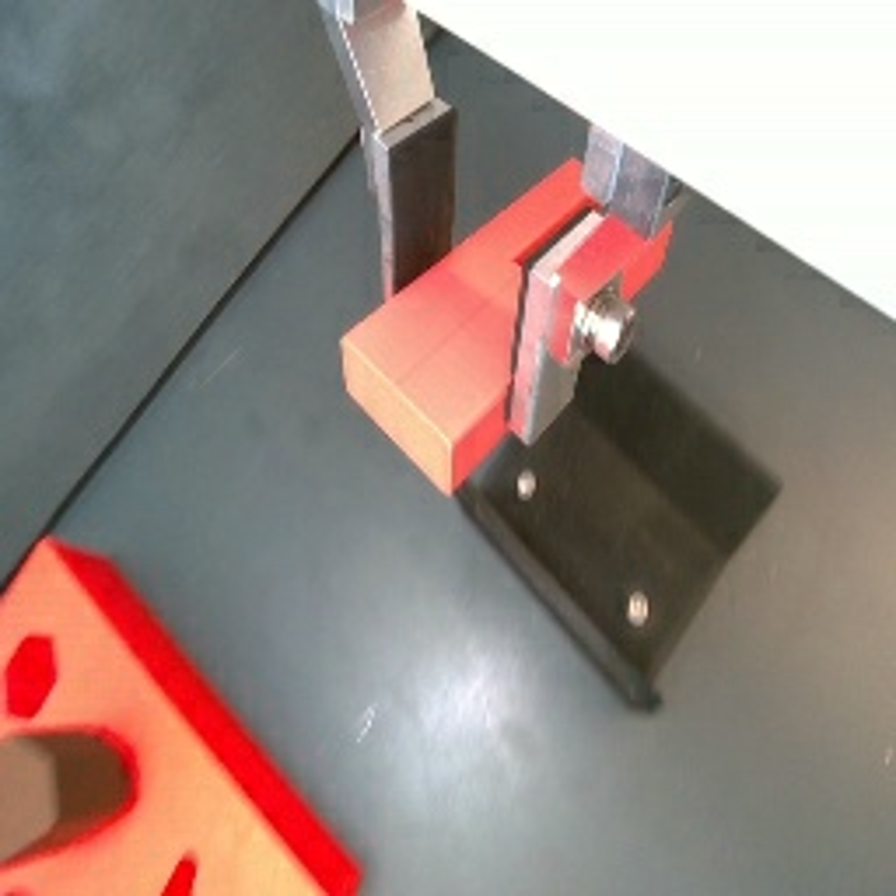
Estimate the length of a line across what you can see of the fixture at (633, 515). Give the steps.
True size ≈ 10.8 cm
Edges: (550, 606), (716, 426)
Apparent size = √((716 − 550)² + (606 − 426)²) = 245 px
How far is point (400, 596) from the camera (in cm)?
31.8
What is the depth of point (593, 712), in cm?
28.3
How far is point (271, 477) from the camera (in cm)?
35.4
